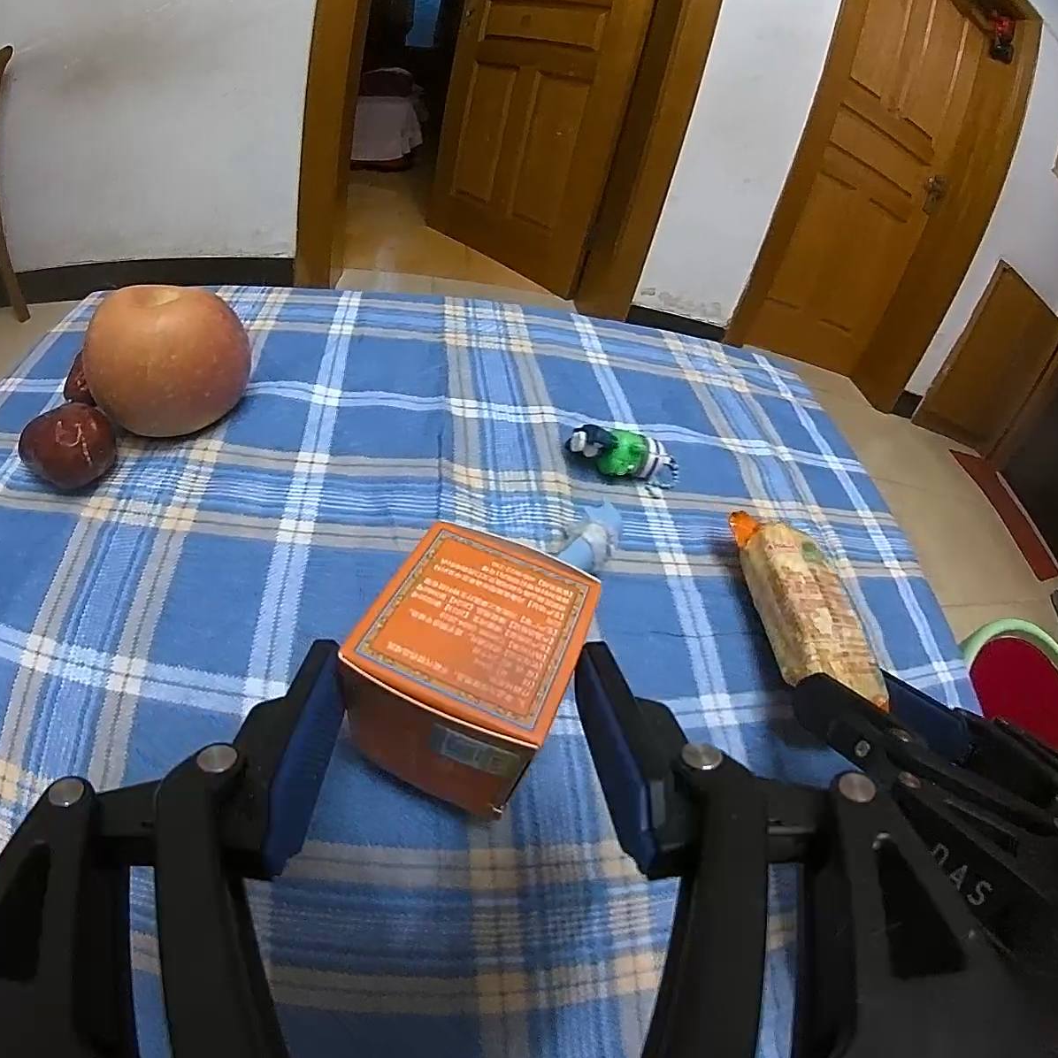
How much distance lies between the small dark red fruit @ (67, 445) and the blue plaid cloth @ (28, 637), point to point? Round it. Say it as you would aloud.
Three inches
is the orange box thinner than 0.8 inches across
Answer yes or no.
No
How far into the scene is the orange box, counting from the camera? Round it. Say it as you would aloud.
Four inches
